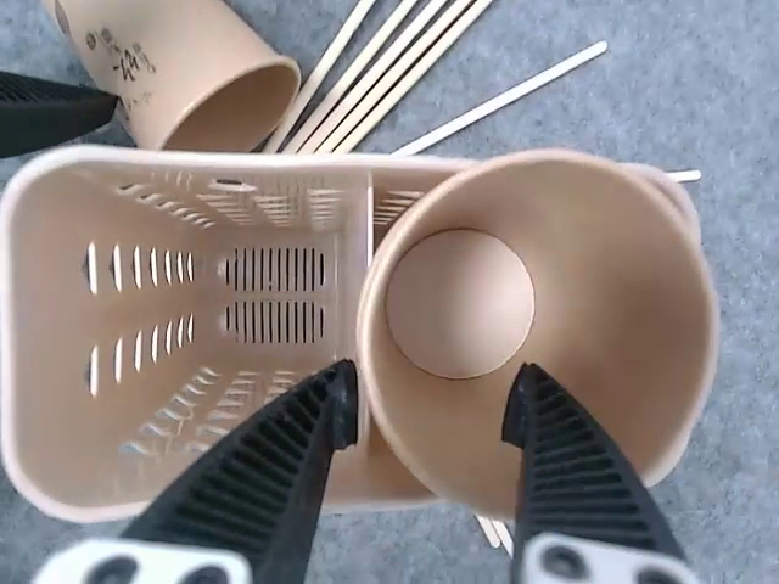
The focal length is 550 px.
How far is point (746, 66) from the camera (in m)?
0.337
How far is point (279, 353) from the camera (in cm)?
28.3
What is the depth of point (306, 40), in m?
0.289
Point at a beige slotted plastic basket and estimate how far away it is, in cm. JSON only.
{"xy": [183, 282], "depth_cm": 24.2}
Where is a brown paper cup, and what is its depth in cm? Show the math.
Position in the image: (201, 84)
Edges: (91, 75), (298, 75)
Size in the image = 298 - 91 = 207 px
True size ~ 8.4 cm
Depth = focal length * true size / size in the image = 550 * 8.4 / 207 = 22.3 cm
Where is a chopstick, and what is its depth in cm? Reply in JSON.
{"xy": [334, 49], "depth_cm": 28.9}
